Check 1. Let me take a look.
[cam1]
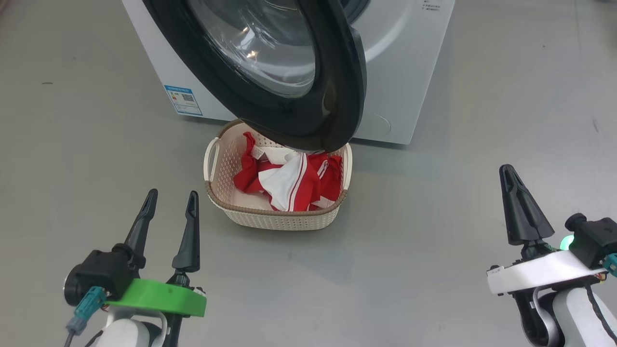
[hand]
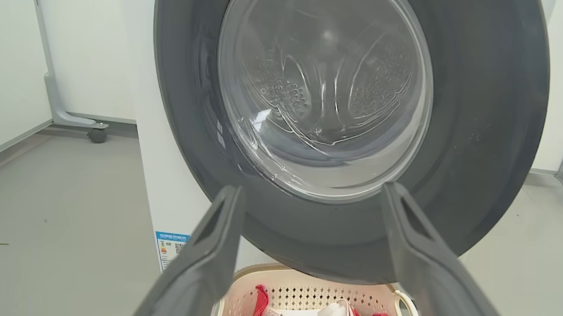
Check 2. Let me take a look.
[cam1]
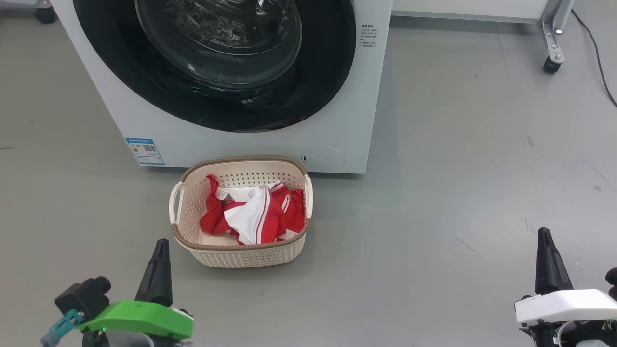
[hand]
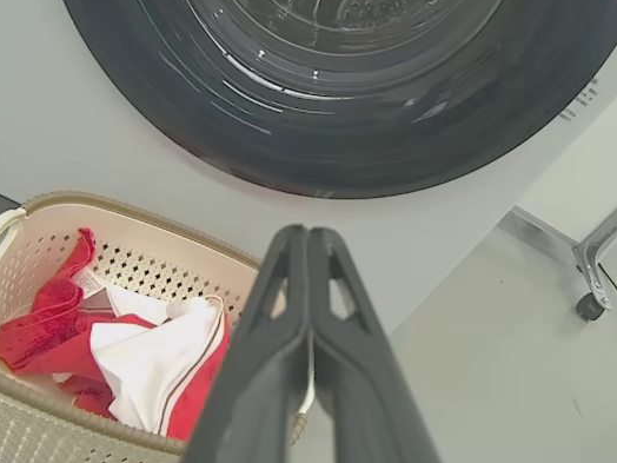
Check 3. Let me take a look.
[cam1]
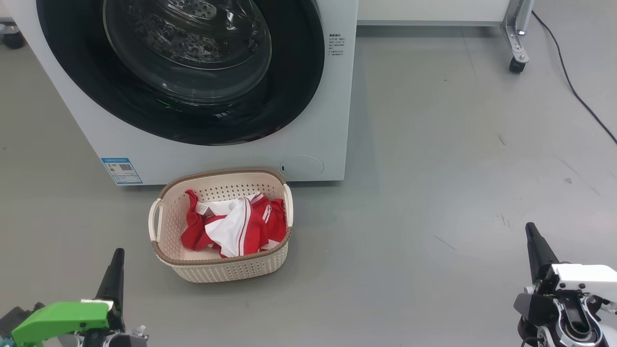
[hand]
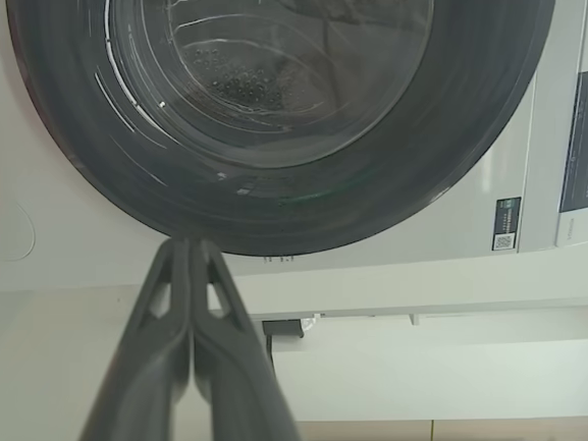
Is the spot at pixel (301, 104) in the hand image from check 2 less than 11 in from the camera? no
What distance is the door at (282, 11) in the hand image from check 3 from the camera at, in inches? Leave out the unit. 17.1
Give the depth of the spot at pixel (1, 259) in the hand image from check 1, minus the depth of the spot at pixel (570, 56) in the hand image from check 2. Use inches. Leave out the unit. 12.0
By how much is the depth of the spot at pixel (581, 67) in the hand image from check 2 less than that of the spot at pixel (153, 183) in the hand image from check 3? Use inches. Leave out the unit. 3.0
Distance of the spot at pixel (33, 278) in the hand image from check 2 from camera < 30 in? yes
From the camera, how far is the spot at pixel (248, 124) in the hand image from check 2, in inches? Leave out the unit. 18.1
